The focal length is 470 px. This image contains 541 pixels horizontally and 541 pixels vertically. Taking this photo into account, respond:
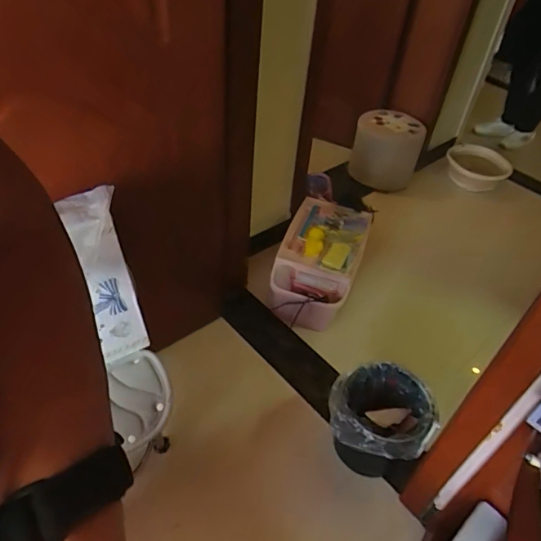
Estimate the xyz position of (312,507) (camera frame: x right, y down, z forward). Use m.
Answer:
(0.105, 0.593, 1.162)

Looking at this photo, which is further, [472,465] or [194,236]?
[194,236]

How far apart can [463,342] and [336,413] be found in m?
0.991

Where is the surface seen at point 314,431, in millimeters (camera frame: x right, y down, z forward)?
(118, 437, 1260)

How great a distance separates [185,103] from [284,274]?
596mm

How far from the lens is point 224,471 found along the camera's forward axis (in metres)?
1.238

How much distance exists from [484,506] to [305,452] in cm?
46.7

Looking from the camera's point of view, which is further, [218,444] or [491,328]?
[491,328]

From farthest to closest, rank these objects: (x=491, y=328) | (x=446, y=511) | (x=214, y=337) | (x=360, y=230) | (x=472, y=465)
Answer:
(x=491, y=328)
(x=360, y=230)
(x=214, y=337)
(x=446, y=511)
(x=472, y=465)

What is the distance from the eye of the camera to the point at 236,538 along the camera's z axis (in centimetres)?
113.7

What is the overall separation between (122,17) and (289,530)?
1.185m

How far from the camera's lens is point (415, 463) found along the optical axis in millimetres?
1138

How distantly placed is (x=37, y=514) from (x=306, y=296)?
126.2 cm

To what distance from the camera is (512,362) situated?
30.80 inches

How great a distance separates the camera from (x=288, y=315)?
1.514 m

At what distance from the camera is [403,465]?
1154 millimetres

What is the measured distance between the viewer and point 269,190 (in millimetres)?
1722

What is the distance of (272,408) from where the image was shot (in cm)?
131.8

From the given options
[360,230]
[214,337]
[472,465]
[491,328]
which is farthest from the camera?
[491,328]

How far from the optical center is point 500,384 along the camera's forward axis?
2.649 feet

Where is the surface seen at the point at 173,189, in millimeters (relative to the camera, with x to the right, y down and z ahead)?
(-318, -267, 1527)

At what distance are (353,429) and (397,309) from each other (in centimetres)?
105.9

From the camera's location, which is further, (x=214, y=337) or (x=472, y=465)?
(x=214, y=337)
